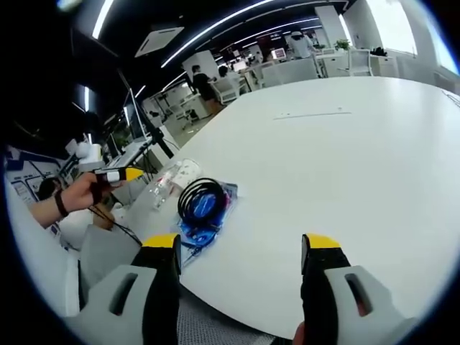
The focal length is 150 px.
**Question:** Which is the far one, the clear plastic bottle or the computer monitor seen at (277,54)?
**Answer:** the computer monitor

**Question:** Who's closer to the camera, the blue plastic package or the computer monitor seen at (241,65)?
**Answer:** the blue plastic package

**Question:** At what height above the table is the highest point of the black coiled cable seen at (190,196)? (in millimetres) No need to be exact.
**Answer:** 37 millimetres

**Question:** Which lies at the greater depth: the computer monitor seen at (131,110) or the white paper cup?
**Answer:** the computer monitor

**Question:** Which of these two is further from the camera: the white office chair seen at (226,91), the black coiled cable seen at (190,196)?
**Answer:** the white office chair

